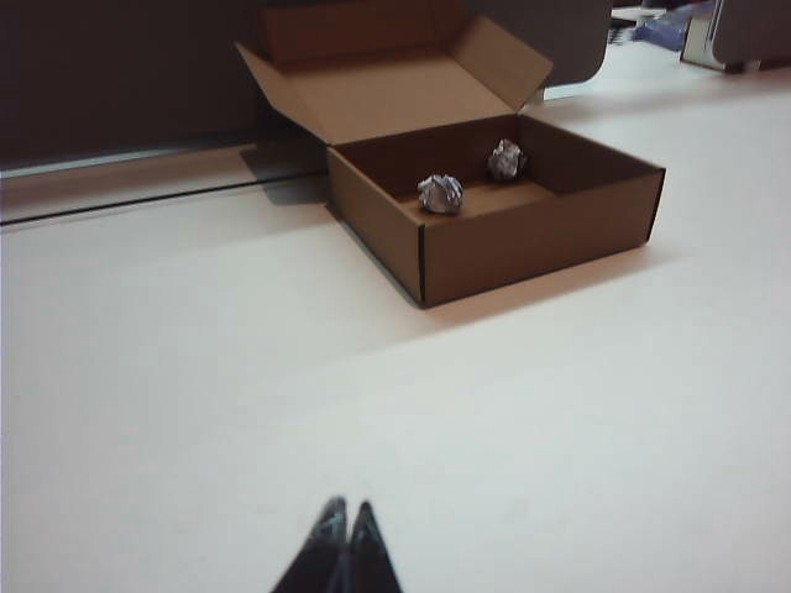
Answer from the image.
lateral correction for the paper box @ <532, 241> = 3.8 inches to the right
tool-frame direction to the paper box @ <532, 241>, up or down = down
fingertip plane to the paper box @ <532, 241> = 12.0 inches
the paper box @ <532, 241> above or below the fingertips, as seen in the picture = above
